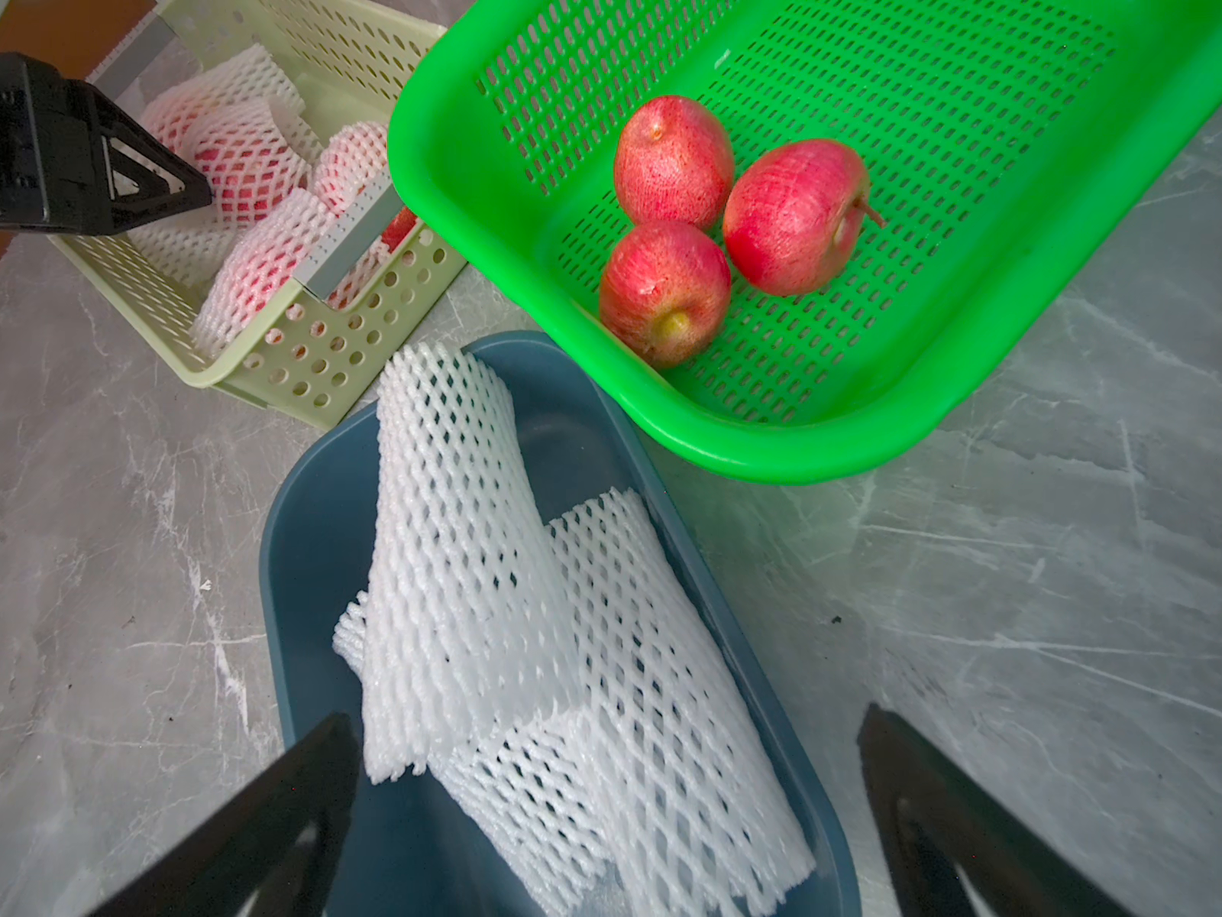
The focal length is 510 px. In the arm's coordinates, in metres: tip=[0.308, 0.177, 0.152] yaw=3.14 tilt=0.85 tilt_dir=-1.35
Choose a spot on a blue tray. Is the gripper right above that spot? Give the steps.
Blue tray: pixel (421, 864)
Going straight down, the gripper lands at: (676, 704)
Offset right in the image ~ -0.112 m
Offset up in the image ~ -0.060 m
Image right, in the arm's axes = (cos(yaw), sin(yaw)) = (cos(3.14), sin(3.14)) = (-1.000, 0.002)
Image up, in the arm's axes = (-sin(yaw), cos(yaw)) = (-0.002, -1.000)
Move = offset right * image right + offset up * image up = -0.112 * (-1.000, 0.002) + (-0.060) * (-0.002, -1.000) = (0.112, 0.060) m
Target = tip + move = (0.308, 0.177) + (0.112, 0.060) = (0.420, 0.237) m
Distance to move = sqrt(0.112**2 + 0.060**2) = 0.127 m
Lined up (within 0.02 m)? 0.127 >= 0.02, so no
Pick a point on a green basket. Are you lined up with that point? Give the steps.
Green basket: pixel (1016, 112)
Going straight down, the gripper lands at: (676, 704)
Offset right in the image ~ 0.180 m
Offset up in the image ~ 0.260 m
Image right, in the arm's axes = (cos(yaw), sin(yaw)) = (cos(3.14), sin(3.14)) = (-1.000, 0.002)
Image up, in the arm's axes = (-sin(yaw), cos(yaw)) = (-0.002, -1.000)
Move = offset right * image right + offset up * image up = 0.180 * (-1.000, 0.002) + 0.260 * (-0.002, -1.000) = (-0.181, -0.260) m
Target = tip + move = (0.308, 0.177) + (-0.181, -0.260) = (0.127, -0.083) m
Distance to move = sqrt((-0.181)**2 + (-0.260)**2) = 0.317 m
Lined up (within 0.02 m)? 0.317 >= 0.02, so no
